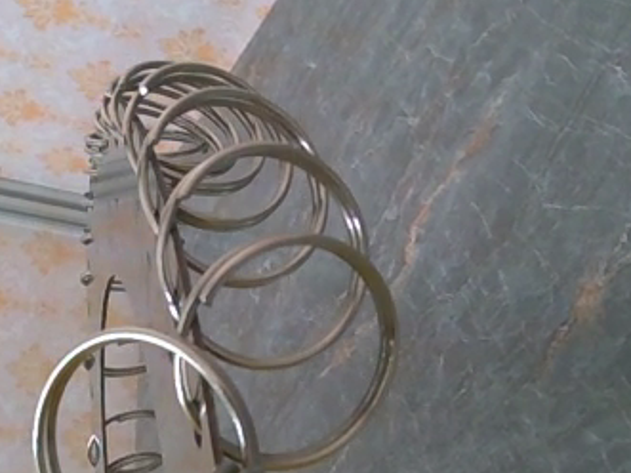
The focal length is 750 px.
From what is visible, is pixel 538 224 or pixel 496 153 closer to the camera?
pixel 538 224

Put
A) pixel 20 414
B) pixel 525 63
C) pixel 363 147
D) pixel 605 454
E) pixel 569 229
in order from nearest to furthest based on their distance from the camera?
1. pixel 605 454
2. pixel 569 229
3. pixel 525 63
4. pixel 363 147
5. pixel 20 414

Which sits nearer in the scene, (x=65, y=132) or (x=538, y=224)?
(x=538, y=224)

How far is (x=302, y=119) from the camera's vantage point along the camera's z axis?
513 mm

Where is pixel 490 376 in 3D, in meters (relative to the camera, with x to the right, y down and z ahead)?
(0.071, 0.057, 0.305)

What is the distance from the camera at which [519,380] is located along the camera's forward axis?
0.291m

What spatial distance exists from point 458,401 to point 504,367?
29 mm

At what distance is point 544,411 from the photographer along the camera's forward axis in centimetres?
27.7

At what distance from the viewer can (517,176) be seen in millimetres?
315

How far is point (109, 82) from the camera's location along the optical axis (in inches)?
27.15

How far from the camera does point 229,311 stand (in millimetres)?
560

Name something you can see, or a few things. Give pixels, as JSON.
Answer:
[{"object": "keyring", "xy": [180, 256]}]

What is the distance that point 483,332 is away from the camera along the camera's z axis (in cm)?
31.4

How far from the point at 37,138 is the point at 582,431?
648mm

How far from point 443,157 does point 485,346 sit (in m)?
0.098

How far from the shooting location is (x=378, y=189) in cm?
40.8

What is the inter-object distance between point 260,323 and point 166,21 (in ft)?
0.923

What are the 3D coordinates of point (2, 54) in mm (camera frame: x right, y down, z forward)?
(-277, -161, 649)
